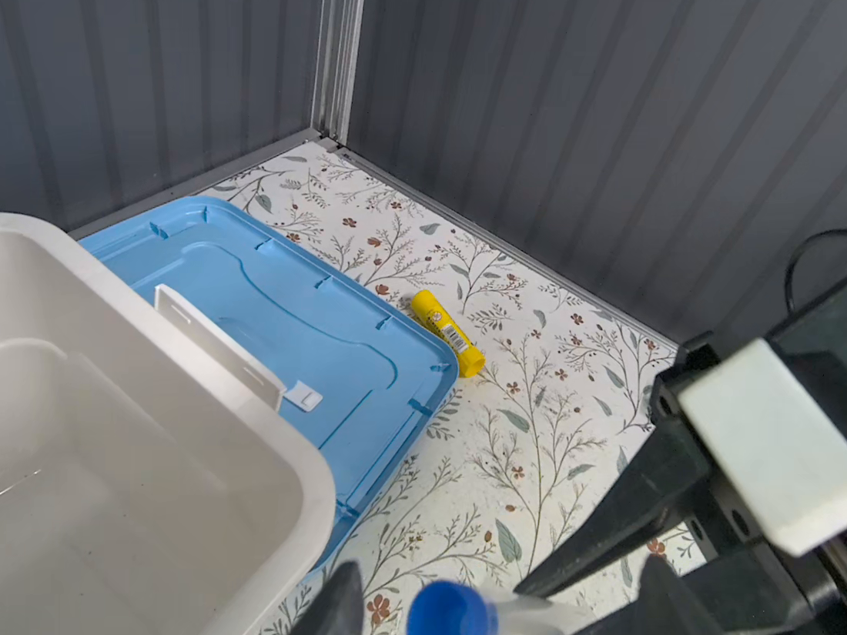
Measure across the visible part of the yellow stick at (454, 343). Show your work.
Physical span ≈ 10.1 cm
Endpoints: (416, 294), (478, 374)
Apparent span = sqrt((478 - 416)^2 + (374 - 294)^2) = 101 px
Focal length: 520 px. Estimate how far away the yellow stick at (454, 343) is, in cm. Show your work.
Distance = focal length * physical span / apparent span = 520 * 10.1 / 101 = 52.0 cm
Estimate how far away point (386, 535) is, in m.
0.383
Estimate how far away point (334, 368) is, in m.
0.459
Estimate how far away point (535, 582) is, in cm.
16.9
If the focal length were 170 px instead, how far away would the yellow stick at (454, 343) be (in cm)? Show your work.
Distance = focal length * physical span / apparent span = 170 * 10.1 / 101 = 17.0 cm
